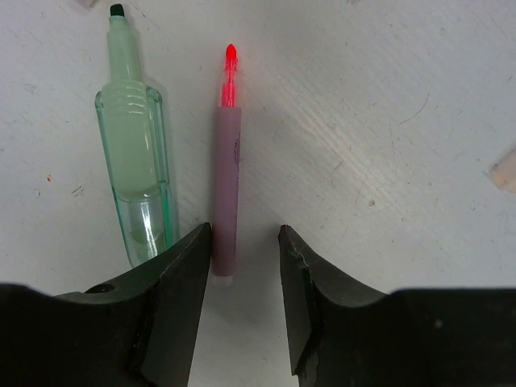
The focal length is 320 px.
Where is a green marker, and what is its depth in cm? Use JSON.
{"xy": [130, 109], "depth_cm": 12.7}
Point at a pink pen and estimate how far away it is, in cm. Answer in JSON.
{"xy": [228, 114], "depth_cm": 13.5}
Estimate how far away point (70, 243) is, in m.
0.151
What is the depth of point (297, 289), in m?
0.089
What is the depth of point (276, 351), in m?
0.162
